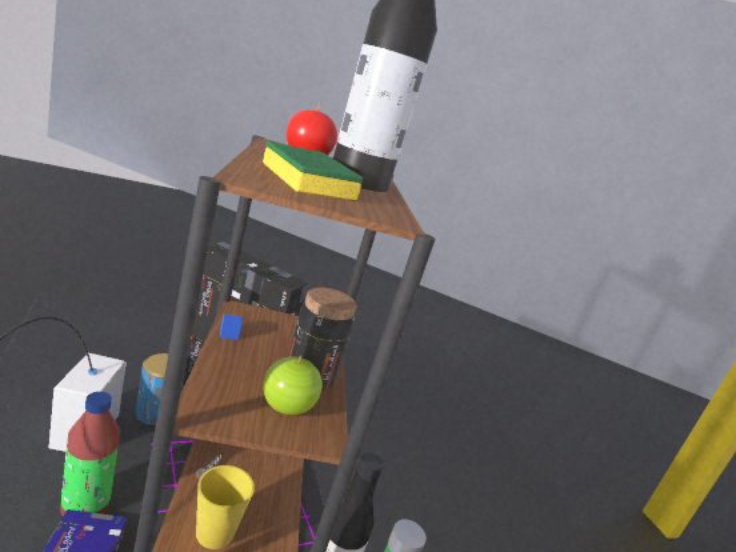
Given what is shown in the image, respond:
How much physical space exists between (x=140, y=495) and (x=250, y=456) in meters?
0.18

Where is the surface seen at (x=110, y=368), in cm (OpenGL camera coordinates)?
(-42.1, -15.1, -82.2)

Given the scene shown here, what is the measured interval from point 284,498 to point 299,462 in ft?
0.29

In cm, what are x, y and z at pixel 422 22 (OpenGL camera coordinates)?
(5.7, 26.7, -52.9)

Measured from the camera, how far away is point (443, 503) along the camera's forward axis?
6.554 ft

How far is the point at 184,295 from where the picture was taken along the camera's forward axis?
459 mm

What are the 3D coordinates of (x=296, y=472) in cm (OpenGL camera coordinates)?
(-12.4, -34.2, -88.0)

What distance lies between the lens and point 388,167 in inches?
23.26

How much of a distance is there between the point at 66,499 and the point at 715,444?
2.31 m

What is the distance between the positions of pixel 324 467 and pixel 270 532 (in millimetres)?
1289

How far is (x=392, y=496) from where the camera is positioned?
1.95m

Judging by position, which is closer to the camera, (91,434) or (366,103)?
(366,103)

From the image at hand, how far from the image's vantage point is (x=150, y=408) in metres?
0.88

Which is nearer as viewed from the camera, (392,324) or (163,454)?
(392,324)

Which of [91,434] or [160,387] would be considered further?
[160,387]

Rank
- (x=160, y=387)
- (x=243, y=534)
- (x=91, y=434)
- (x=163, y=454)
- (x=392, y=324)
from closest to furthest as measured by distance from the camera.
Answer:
(x=392, y=324), (x=163, y=454), (x=91, y=434), (x=243, y=534), (x=160, y=387)

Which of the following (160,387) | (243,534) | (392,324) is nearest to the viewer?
(392,324)

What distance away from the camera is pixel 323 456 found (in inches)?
21.58

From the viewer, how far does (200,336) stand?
37.16 inches

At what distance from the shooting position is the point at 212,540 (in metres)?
0.69

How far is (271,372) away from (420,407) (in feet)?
6.91

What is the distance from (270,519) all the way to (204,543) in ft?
0.35

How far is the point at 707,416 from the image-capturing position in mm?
2108
